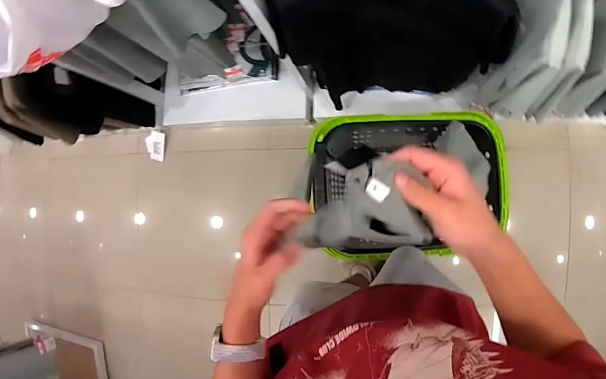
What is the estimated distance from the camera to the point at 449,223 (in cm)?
30.6

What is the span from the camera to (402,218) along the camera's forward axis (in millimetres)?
328

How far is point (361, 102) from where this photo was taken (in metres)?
1.30

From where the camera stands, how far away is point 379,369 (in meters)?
0.34

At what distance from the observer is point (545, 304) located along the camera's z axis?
12.78 inches

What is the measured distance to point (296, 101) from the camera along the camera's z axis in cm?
141.0

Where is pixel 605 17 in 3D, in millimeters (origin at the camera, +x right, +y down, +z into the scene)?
(567, -327, 511)

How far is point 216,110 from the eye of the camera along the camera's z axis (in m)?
1.50

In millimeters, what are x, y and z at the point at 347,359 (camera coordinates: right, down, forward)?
(46, 180, 382)

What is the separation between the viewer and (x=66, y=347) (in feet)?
5.35

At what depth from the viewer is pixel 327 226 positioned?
0.41 metres

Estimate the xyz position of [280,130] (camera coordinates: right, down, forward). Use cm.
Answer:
(-8.9, -23.1, 150.5)

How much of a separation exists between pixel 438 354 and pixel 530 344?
0.12 meters

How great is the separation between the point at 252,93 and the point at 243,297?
115.4 cm
